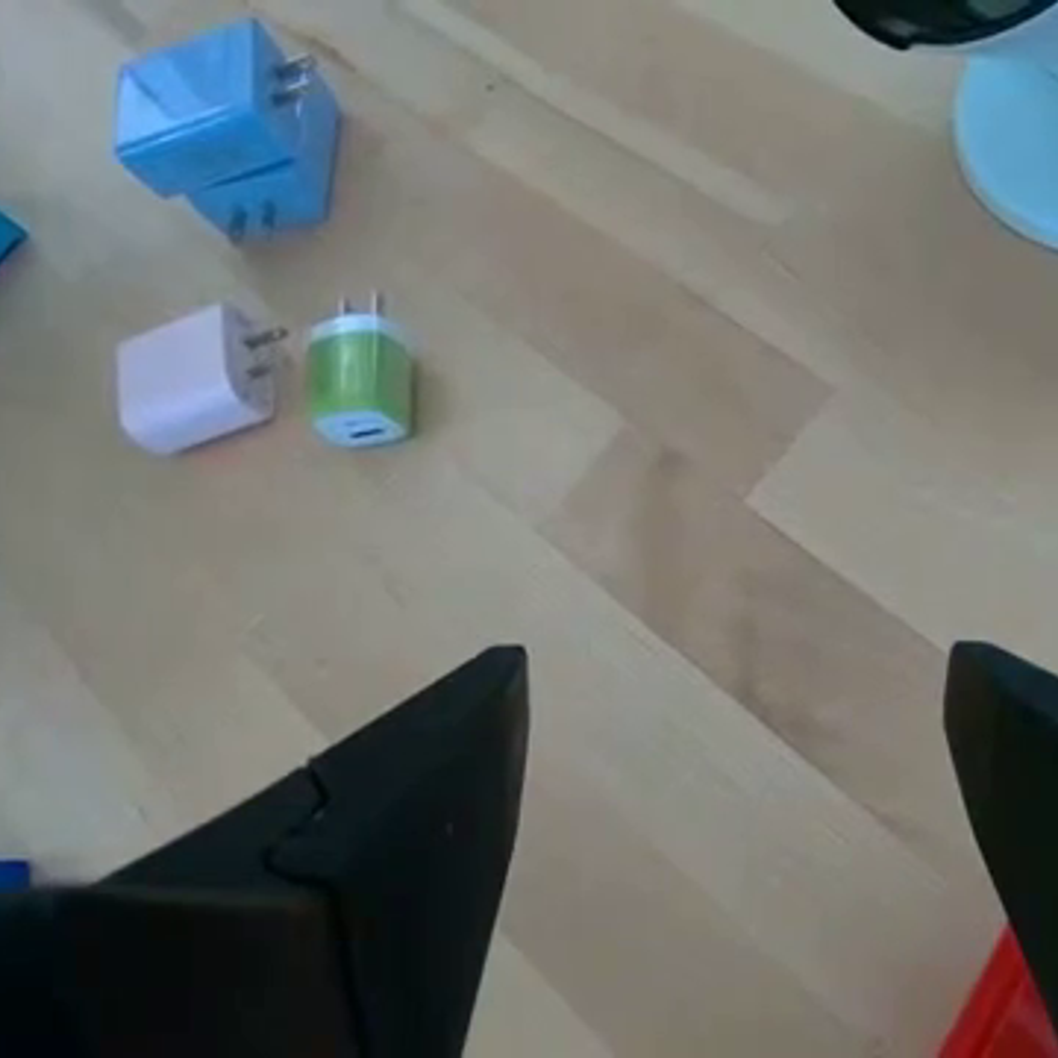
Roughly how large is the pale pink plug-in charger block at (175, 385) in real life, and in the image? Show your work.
True size ≈ 5.5 cm
Opposite edges: (118, 405), (273, 351)
Size in pixels = √((273 − 118)² + (405 − 351)²) = 164 px
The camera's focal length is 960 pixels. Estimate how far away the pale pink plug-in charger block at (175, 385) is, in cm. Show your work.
Distance = focal length × true size ÷ size in pixels = 960 × 5.5 ÷ 164 = 32.2 cm
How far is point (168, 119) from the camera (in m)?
0.32
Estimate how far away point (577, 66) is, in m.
0.36
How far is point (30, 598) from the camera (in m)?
0.34
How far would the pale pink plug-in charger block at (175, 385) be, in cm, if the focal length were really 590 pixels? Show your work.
Distance = focal length × true size ÷ size in pixels = 590 × 5.5 ÷ 164 = 19.8 cm
